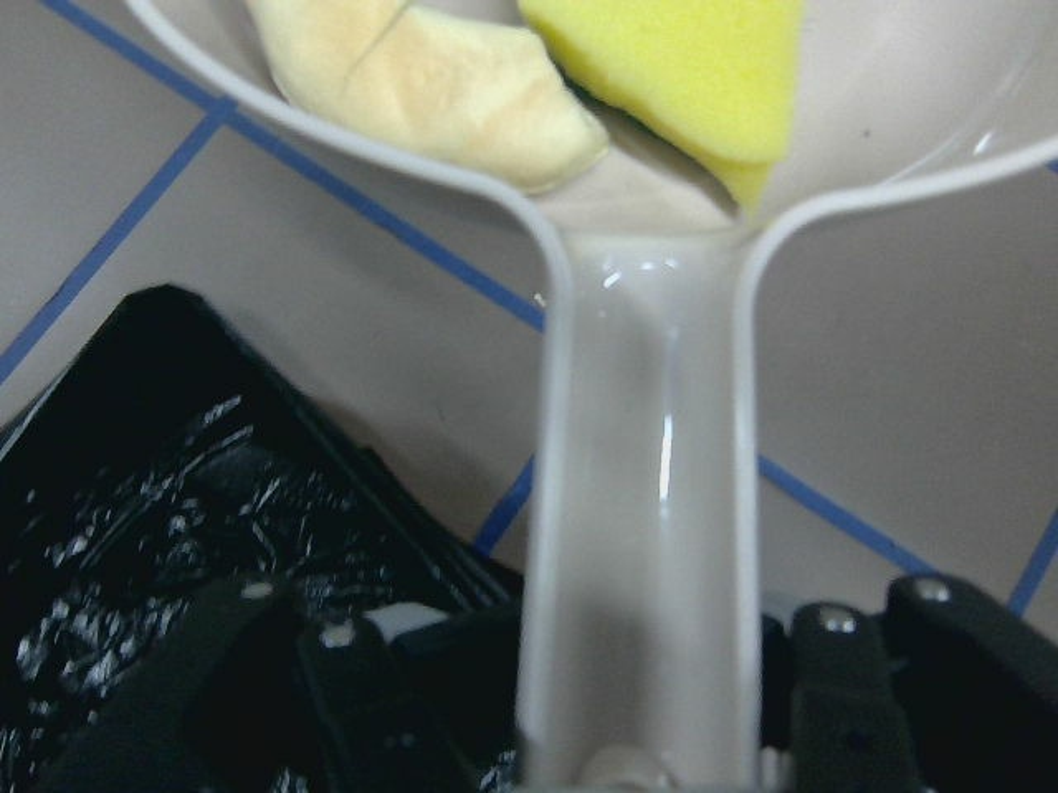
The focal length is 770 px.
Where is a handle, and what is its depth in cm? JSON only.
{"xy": [640, 640], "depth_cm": 12.3}
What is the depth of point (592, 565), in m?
0.123
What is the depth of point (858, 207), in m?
0.148
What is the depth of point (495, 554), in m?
0.321
